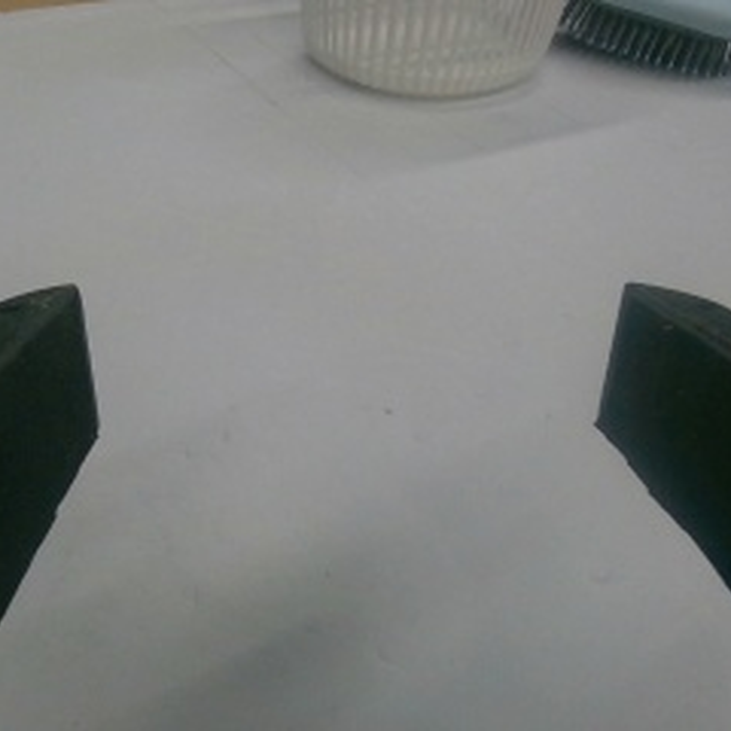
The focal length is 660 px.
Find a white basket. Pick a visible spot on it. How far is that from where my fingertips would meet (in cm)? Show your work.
Where the fingertips would meet: pixel (349, 337), depth ≈ 10.8 cm
White basket: pixel (412, 47), depth ≈ 28.6 cm
Forward = object depth − fingertip depth = 28.6 − 10.8 = 17.8 cm
Right of the fingertips ≈ 3.5 cm
Down from the fingertips ≈ -13.4 cm
Total distance = √(forward² + right² + down²) = √(17.8² + 3.5² + (-13.4)²) = 22.6 cm
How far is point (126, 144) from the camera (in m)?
0.26
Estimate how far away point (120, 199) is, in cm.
23.1
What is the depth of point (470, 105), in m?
0.31
